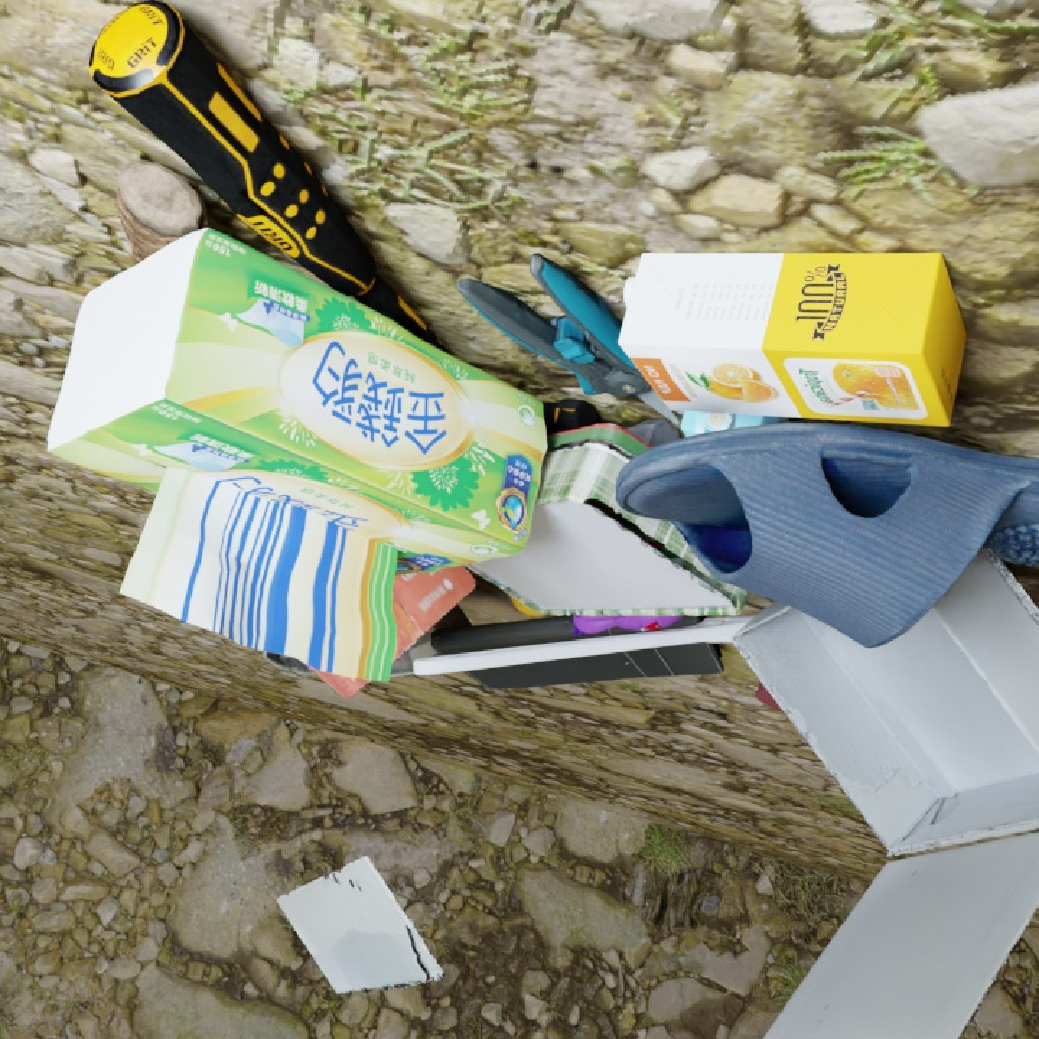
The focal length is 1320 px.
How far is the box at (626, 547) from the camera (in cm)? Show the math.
Edge pixels: (471, 568), (707, 570)
Actual size parallel to the image plane ≈ 12.4 cm
Size in the image = √((707 - 471)² + (570 - 568)²) = 236 px
Distance = focal length · actual size / size in the image = 1320 · 12.4 / 236 = 69.4 cm
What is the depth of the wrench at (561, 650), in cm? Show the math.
Edge pixels: (412, 665), (745, 628)
Actual size parallel to the image plane ≈ 23.2 cm
Size in the image = √((745 - 412)² + (665 - 628)²) = 335 px
Distance = focal length · actual size / size in the image = 1320 · 23.2 / 335 = 91.4 cm
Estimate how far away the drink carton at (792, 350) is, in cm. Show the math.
Edge pixels: (621, 322), (964, 344)
Actual size parallel to the image plane ≈ 13.2 cm
Size in the image = √((964 - 621)² + (344 - 322)²) = 344 px
Distance = focal length · actual size / size in the image = 1320 · 13.2 / 344 = 50.7 cm
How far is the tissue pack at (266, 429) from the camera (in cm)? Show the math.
Edge pixels: (73, 328), (521, 551)
Actual size parallel to the image plane ≈ 21.6 cm
Size in the image = √((521 - 73)² + (551 - 328)²) = 500 px
Distance = focal length · actual size / size in the image = 1320 · 21.6 / 500 = 57.0 cm
